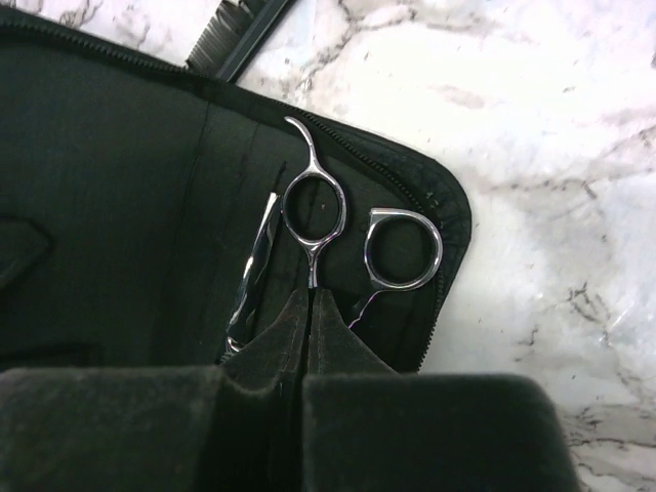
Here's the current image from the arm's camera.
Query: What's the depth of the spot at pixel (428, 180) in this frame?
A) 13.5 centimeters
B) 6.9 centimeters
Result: A) 13.5 centimeters
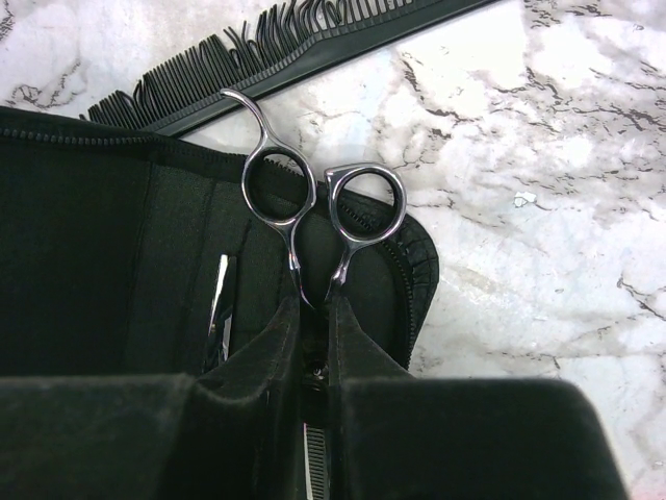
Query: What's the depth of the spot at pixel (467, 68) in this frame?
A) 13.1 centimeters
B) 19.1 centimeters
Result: A) 13.1 centimeters
